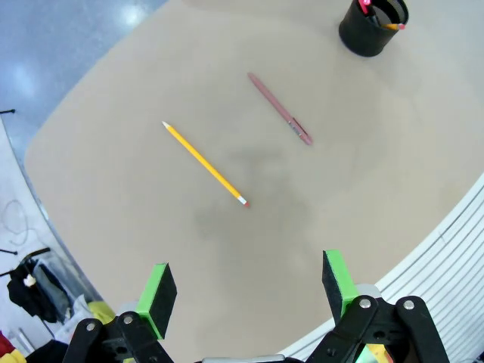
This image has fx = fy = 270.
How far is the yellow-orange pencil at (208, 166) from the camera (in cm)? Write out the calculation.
True size ≈ 18.4 cm
Edges: (164, 122), (248, 206)
Apparent size = √((248 − 164)² + (206 − 122)²) = 119 px
Distance = focal length × true size / apparent size = 270 × 18.4 / 119 = 41.7 cm
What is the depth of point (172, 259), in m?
0.423
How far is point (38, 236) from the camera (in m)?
1.533
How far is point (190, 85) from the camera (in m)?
0.408
